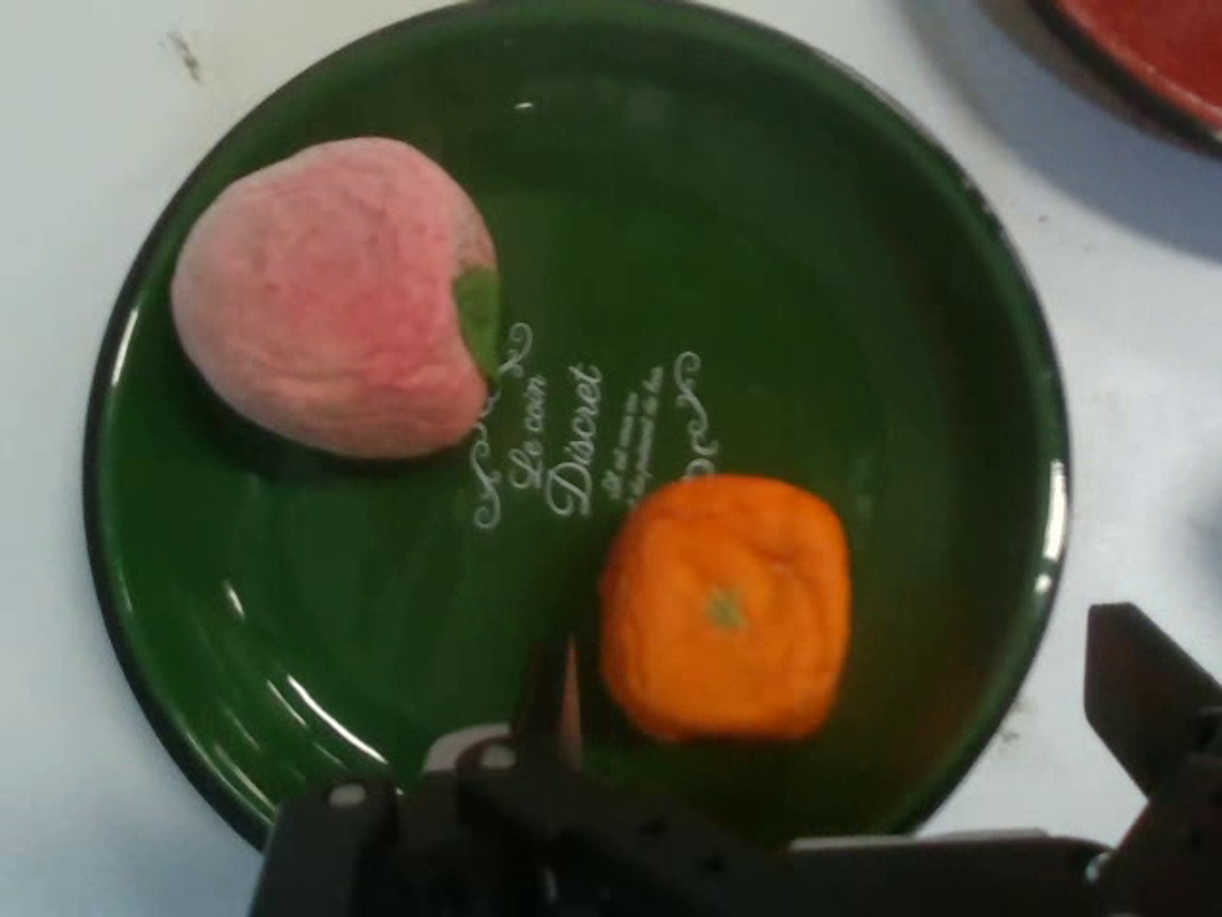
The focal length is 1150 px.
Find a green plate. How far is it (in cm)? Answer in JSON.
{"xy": [783, 291], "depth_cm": 29.5}
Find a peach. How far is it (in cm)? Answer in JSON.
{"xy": [337, 310], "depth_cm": 24.0}
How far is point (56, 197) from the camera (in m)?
0.306
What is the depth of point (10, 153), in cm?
30.8
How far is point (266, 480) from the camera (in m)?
0.289
